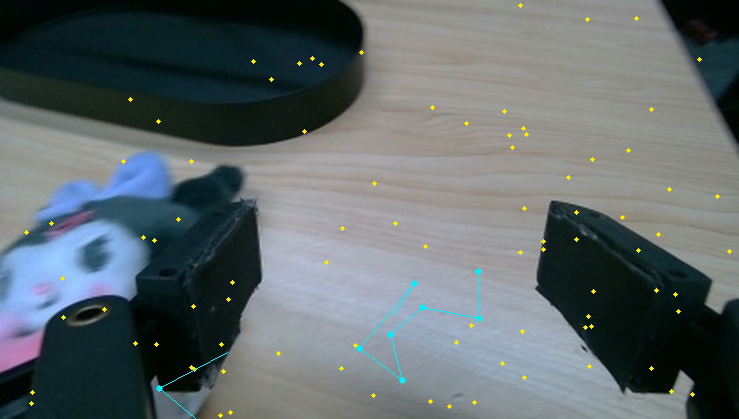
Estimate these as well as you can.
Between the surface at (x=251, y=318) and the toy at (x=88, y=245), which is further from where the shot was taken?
the surface at (x=251, y=318)

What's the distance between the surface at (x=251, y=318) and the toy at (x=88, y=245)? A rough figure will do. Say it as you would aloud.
six centimetres

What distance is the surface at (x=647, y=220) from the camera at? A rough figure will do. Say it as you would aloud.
nineteen centimetres

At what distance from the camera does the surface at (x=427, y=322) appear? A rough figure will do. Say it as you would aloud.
fifteen centimetres

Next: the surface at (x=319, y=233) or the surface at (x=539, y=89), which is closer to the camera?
the surface at (x=319, y=233)

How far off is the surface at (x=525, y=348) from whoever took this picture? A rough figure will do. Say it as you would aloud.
fourteen centimetres

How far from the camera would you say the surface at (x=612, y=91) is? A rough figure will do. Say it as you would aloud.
twenty-six centimetres

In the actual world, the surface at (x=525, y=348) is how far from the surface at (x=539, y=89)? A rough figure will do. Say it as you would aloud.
eighteen centimetres

